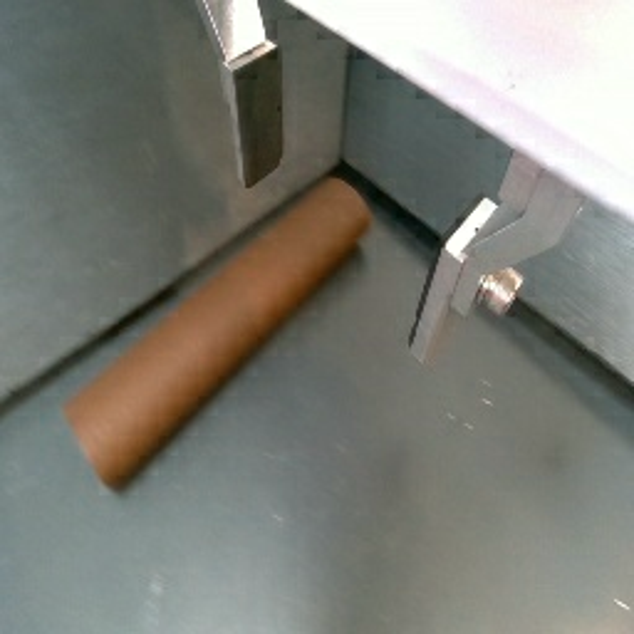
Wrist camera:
Of the spot at <541, 454> and the spot at <387, 95>, which is a longer way from the camera?
Answer: the spot at <387, 95>
Tell me if the spot at <159, 132> is nearer to the camera than 0.077 m. (yes/no)
Answer: no
Quick one: depth of the oval peg at <219, 328>?
Answer: 0.164 m
The spot at <355, 300> is how far from the camera?
Answer: 0.195 m
How far from the camera would you say the spot at <417, 365> is?
Answer: 0.175 m
How far back from the lens is the spot at <204, 78>?
Answer: 0.198 m
Depth estimate for the spot at <256, 229>, please.
Answer: 0.218 m
Distance between the oval peg at <219, 328> and the spot at <204, 78> please
Answer: 0.103 m
